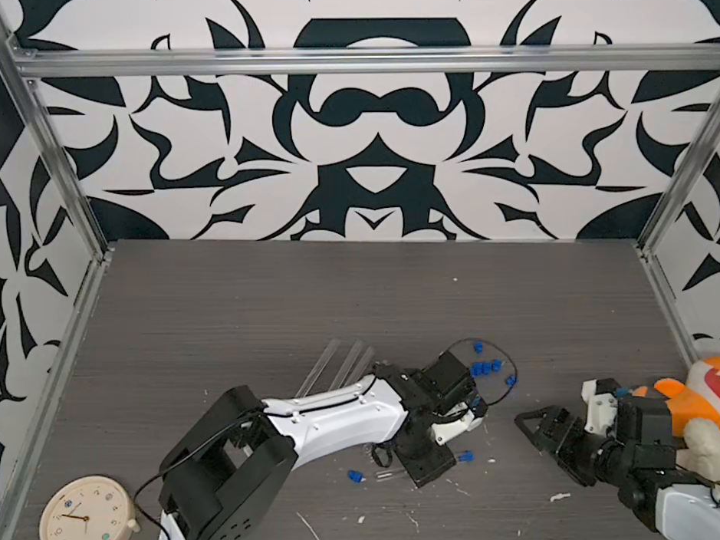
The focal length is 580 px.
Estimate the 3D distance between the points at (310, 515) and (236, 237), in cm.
64.1
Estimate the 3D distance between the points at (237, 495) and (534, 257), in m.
0.946
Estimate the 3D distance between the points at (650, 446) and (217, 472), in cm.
51.5
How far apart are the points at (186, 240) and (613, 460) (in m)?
0.938
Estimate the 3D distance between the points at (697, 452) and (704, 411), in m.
0.121
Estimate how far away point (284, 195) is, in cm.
119.4
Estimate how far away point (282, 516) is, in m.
0.880
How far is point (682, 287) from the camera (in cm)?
117.9
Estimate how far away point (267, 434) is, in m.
0.533
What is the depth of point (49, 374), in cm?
109.7
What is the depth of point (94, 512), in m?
0.848
